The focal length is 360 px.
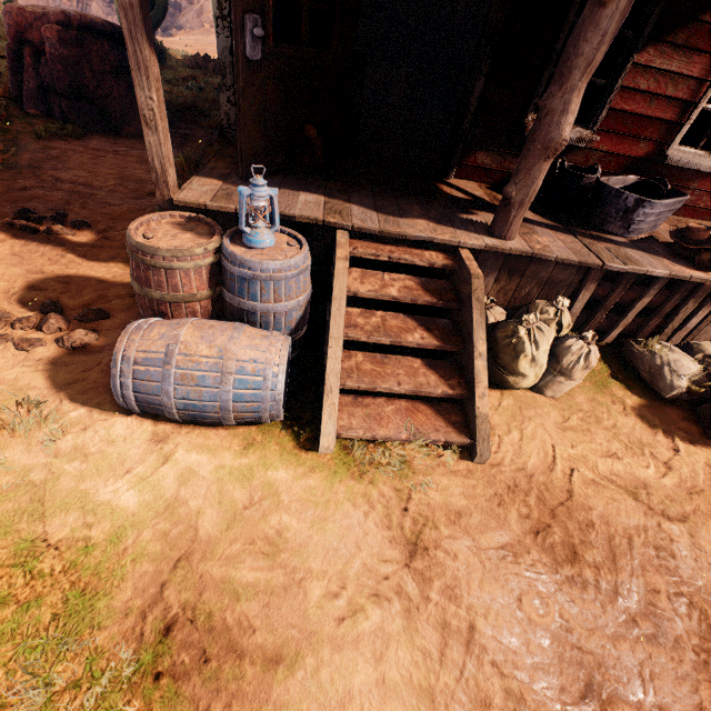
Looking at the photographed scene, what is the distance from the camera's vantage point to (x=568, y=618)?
2021 millimetres

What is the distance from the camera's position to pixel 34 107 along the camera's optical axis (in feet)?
19.4

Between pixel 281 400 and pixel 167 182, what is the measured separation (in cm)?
215

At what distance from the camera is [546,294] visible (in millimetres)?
3812

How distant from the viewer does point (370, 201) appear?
143 inches

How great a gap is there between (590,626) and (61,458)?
3.19 m

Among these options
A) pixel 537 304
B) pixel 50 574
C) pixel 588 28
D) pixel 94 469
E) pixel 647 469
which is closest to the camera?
pixel 50 574

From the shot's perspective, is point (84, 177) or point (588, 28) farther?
point (84, 177)

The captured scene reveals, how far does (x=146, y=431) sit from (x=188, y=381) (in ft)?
1.64

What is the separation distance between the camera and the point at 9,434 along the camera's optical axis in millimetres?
2115

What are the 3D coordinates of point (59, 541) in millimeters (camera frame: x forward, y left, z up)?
(1778, 1481, -931)

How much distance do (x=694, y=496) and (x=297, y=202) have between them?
4141mm

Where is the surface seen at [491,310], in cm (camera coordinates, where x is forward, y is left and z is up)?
(345, -132, 44)

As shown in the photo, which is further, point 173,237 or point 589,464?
point 589,464

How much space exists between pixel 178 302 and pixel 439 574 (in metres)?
2.43

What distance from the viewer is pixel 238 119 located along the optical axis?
10.3 feet

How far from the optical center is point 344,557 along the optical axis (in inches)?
79.7

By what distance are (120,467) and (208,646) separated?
3.58ft

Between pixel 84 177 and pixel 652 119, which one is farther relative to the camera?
pixel 84 177

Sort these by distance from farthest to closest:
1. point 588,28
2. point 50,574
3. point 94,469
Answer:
point 588,28, point 94,469, point 50,574

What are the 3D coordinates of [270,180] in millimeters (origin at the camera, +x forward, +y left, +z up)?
(3561, 851, 1752)

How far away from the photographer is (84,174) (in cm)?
498

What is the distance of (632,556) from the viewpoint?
7.86 feet
